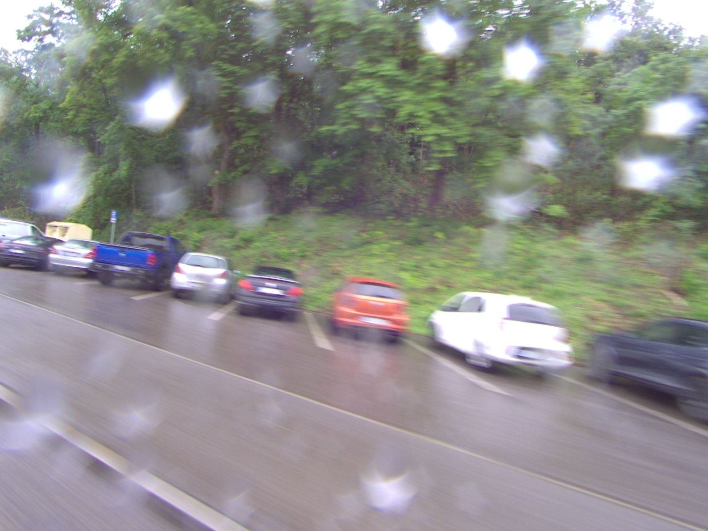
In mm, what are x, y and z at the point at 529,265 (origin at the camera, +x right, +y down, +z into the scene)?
(6828, 15, 16800)

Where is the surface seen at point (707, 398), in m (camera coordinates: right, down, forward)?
(5.43, 1.97, 6.55)

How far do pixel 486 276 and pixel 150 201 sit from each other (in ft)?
79.4

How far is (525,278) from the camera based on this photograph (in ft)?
53.5

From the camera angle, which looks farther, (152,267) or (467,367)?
(152,267)

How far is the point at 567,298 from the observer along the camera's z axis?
14.6 metres

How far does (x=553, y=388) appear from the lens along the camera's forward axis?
7.73m

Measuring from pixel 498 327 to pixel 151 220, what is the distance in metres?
24.9

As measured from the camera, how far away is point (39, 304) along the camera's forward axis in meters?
9.49

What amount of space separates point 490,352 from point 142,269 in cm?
1163

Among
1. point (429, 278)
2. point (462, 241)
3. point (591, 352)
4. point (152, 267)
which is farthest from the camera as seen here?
point (462, 241)

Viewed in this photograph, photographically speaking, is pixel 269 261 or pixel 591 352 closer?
pixel 591 352

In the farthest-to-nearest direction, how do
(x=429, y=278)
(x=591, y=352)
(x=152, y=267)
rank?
1. (x=429, y=278)
2. (x=152, y=267)
3. (x=591, y=352)

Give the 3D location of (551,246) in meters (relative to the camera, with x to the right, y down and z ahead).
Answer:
(8.27, -0.78, 18.15)

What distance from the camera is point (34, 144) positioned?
1242 inches

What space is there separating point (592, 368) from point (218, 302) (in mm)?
10875

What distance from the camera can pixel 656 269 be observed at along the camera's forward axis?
52.2 feet

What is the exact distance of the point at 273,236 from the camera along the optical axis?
21853mm

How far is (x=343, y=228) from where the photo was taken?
22647 mm

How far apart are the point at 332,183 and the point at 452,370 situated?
1823cm

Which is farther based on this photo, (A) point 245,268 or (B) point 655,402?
(A) point 245,268

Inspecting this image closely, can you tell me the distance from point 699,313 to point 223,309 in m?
13.6

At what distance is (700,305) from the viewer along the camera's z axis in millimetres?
13594
